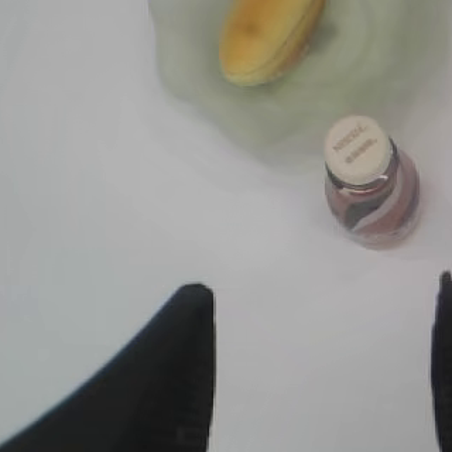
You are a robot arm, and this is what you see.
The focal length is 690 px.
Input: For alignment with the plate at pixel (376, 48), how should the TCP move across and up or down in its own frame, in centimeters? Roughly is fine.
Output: Right by 4 centimeters; down by 4 centimeters.
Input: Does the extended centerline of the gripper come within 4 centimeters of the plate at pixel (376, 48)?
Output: Nope.
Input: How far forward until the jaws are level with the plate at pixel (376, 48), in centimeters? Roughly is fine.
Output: 41 centimeters.
